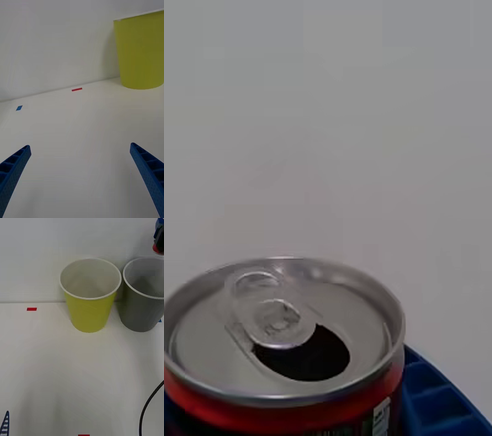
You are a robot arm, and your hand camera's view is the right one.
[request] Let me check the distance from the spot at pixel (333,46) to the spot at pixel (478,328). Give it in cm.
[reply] 17.2 cm
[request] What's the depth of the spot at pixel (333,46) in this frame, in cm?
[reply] 25.9 cm
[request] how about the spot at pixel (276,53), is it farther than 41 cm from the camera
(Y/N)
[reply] N
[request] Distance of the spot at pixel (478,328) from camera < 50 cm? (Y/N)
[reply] Y
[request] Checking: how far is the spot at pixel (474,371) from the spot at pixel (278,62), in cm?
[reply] 20.0 cm
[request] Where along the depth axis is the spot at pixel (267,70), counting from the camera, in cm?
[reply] 25.8 cm
